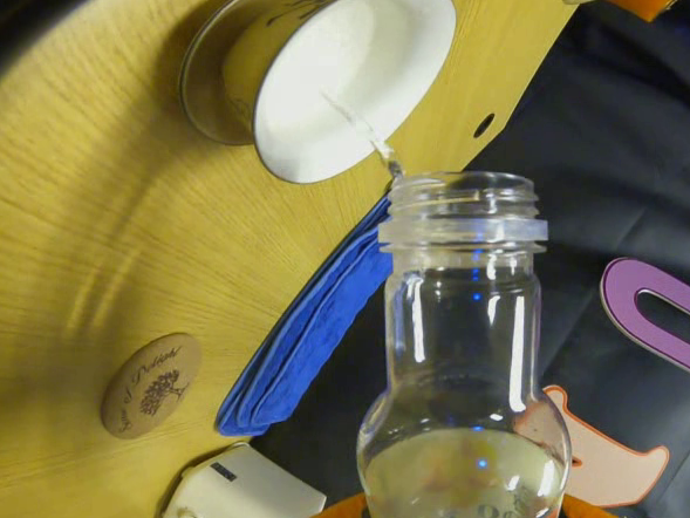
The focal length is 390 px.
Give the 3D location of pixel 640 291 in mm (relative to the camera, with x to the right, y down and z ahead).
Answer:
(513, 44, 508)

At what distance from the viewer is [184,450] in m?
0.349

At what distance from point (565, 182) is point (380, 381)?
522 mm

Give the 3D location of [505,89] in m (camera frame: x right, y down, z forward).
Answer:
(0.218, -0.316, 0.498)

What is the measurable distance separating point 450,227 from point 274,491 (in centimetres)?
42.6

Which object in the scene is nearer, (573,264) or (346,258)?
(346,258)

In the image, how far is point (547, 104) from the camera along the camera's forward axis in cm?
56.6

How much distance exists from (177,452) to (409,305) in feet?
1.297

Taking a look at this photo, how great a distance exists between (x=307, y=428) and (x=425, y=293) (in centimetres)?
53.8

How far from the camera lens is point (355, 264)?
0.450 metres

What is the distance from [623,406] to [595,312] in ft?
0.641

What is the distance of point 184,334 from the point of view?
0.856 feet

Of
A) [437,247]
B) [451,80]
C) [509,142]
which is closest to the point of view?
[437,247]

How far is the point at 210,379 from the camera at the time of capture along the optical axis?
0.340 m

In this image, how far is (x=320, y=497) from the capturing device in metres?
0.403

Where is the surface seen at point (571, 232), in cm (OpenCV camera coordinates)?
(39.9, -6.9, 58.8)

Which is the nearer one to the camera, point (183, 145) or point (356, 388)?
point (183, 145)

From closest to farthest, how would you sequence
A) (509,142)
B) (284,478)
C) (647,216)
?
1. (284,478)
2. (647,216)
3. (509,142)

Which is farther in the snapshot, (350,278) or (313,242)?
(350,278)

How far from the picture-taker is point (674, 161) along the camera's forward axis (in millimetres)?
433

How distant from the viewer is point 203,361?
310 millimetres

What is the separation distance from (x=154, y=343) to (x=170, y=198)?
115 mm

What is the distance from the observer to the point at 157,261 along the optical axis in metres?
0.198
